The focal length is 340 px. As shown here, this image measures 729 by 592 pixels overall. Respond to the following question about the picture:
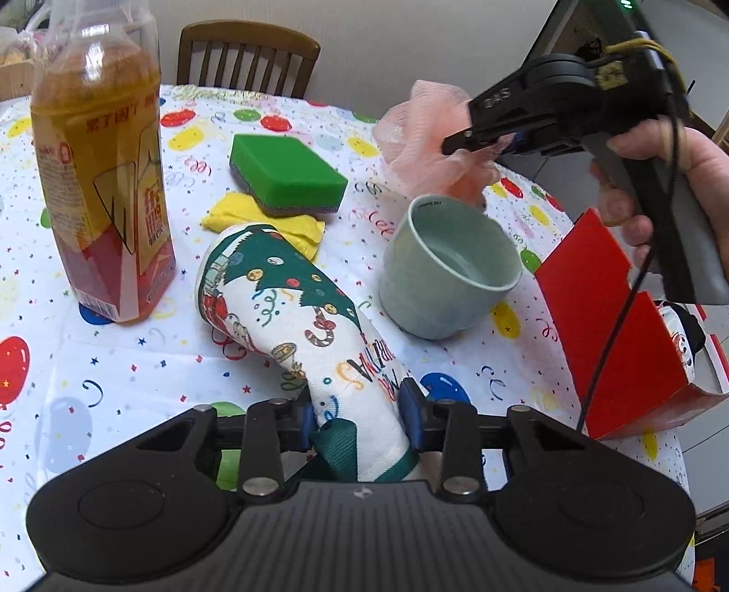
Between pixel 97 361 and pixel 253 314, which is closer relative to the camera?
pixel 253 314

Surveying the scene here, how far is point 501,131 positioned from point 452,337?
0.152 m

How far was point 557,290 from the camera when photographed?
1.064 feet

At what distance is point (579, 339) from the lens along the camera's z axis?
28.3 cm

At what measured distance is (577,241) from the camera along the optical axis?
0.302 m

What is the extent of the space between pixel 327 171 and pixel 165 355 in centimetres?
18.1

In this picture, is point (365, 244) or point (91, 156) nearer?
point (91, 156)

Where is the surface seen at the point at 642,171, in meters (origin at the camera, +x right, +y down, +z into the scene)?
(0.147, -0.067, 0.127)

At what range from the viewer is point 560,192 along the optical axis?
212.1 cm

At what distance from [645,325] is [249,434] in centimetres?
29.1

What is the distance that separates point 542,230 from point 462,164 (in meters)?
0.294

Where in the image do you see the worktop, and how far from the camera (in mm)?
(113, 365), 156 mm

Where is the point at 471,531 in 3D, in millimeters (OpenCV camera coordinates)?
(18, 39, 46)

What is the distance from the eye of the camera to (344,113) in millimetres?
469

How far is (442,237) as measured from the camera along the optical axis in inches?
10.31

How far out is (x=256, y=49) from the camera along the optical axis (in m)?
0.824

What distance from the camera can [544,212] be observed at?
0.502m

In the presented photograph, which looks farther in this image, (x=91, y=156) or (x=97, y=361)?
(x=97, y=361)

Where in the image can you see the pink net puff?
[420, 136]

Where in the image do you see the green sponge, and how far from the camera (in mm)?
(287, 175), 238 mm
